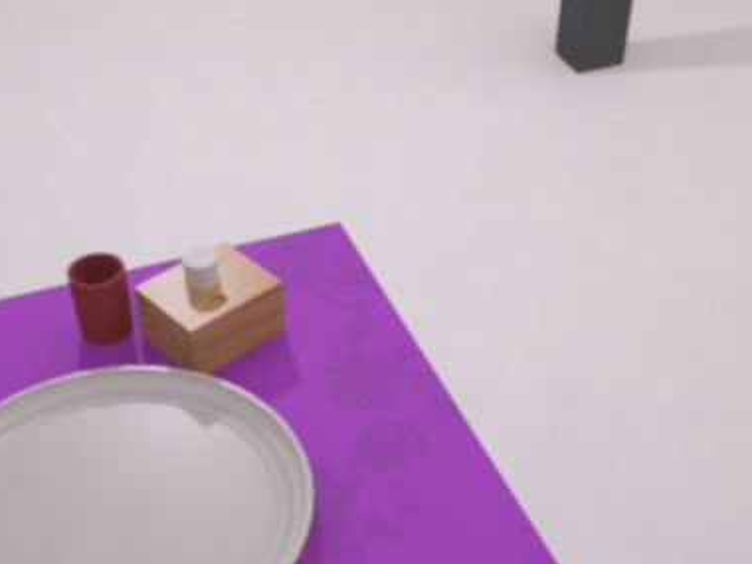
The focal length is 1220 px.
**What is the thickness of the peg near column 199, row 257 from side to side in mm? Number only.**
27

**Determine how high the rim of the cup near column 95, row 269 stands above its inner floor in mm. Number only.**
58

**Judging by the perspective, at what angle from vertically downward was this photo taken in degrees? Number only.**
52

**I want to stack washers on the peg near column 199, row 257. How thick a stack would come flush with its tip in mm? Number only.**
21

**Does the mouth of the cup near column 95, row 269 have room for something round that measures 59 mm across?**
no

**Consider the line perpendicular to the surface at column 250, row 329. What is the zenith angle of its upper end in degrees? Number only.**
90

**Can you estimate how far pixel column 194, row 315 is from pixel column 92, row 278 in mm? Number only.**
109

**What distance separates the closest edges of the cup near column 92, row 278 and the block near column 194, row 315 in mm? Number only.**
7

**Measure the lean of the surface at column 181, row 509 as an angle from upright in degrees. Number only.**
90

